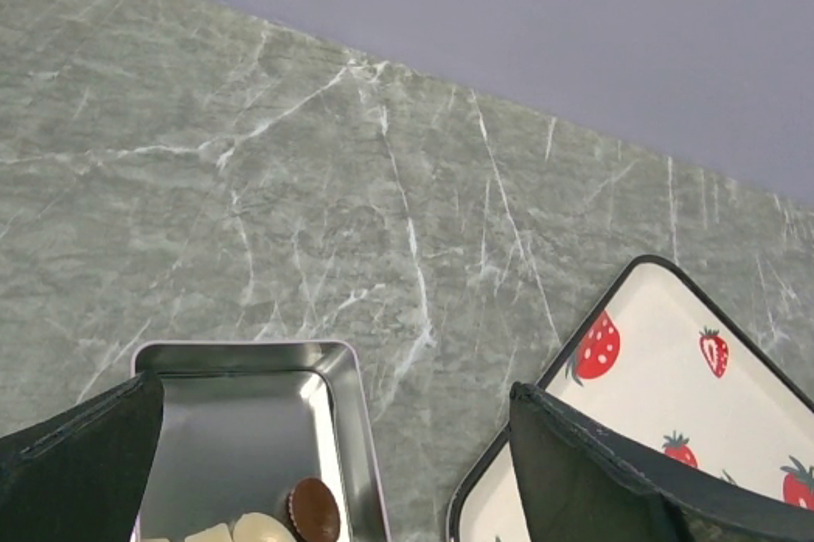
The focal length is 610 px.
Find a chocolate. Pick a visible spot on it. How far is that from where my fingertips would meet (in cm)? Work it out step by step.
Where the fingertips would meet: pixel (332, 393), depth ≈ 14.9 cm
Chocolate: pixel (316, 517), depth ≈ 31.3 cm
Forward = object depth - fingertip depth = 31.3 - 14.9 = 16.4 cm
Right of the fingertips ≈ -1.5 cm
Down from the fingertips ≈ 8.4 cm
Distance = sqrt(forward^2 + right^2 + down^2) = sqrt(16.4^2 + (-1.5)^2 + 8.4^2) = 18.5 cm
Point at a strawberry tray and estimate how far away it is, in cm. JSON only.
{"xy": [657, 364], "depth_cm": 48.5}
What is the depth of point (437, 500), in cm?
36.3
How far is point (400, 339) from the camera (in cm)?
40.4
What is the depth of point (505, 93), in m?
0.565
